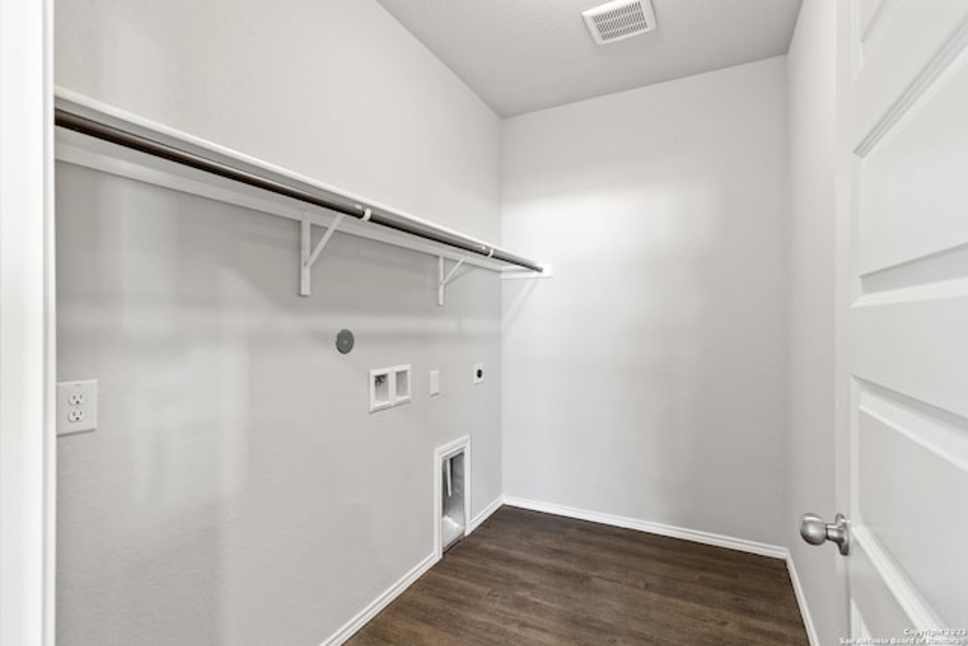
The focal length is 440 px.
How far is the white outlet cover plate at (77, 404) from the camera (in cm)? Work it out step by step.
Opposite edges: (77, 380), (77, 433)
True size ≈ 12.1 cm
Apparent size = 433 - 380 = 53 px
Distance = focal length · true size / apparent size = 440 · 12.1 / 53 = 100.5 cm
